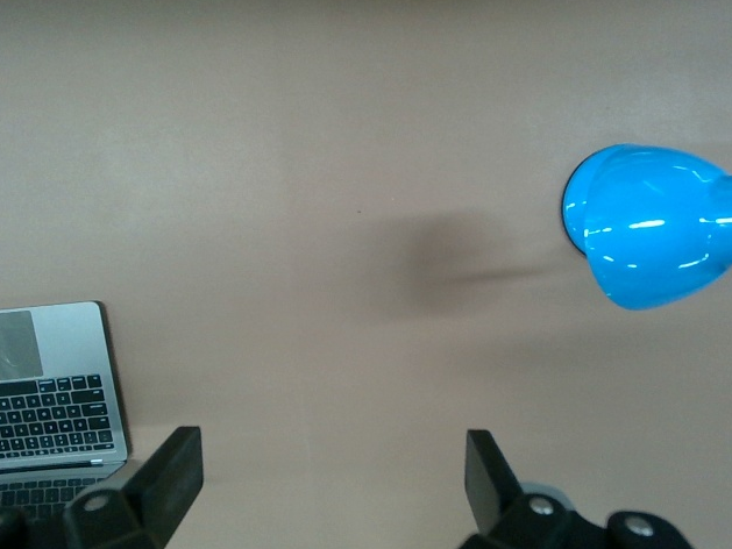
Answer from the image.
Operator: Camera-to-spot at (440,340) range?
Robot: 56.1 centimeters
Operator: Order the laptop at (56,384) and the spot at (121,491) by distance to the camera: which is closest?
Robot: The spot at (121,491)
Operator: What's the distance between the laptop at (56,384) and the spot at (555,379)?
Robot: 62.9 centimeters
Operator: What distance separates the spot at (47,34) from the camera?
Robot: 51.5 centimeters
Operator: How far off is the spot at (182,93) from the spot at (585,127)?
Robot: 47.5 centimeters
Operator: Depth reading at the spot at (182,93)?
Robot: 52.3 centimeters
